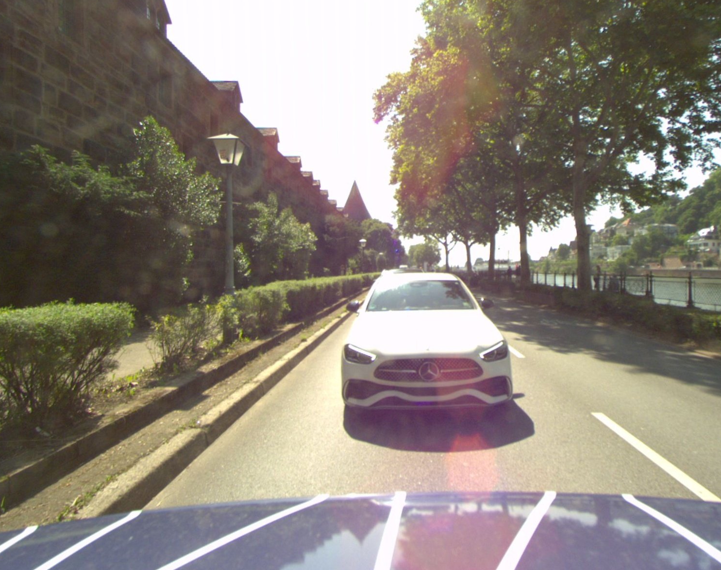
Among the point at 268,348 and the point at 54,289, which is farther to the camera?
the point at 54,289

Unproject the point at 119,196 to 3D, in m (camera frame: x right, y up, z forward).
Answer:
(-4.75, 1.78, 9.30)

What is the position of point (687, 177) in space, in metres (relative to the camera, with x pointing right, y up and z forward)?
(18.90, 6.18, 23.57)

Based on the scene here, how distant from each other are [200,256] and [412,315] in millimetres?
12686

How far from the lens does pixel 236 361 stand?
6.55 m

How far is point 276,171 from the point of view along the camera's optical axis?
28446 millimetres

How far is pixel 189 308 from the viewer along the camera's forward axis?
15255 mm

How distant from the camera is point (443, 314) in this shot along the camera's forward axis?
6488 millimetres

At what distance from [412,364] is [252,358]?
3298mm

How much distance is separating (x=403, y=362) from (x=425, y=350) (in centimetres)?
29

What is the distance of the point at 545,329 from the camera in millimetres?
11541

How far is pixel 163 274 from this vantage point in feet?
38.4

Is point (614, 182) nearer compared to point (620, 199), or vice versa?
point (614, 182)

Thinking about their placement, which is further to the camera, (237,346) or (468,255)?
(468,255)

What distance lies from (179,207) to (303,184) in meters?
25.7

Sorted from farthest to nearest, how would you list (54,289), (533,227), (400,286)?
(533,227)
(54,289)
(400,286)

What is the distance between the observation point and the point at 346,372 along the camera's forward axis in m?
4.50

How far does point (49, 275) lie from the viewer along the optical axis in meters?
8.67

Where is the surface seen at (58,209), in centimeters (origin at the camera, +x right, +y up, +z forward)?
(-572, 146, 902)

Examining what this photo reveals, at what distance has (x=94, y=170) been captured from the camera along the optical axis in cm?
1190

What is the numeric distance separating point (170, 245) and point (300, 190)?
2449 centimetres

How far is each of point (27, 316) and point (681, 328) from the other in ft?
43.9

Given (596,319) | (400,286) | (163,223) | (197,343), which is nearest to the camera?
(197,343)
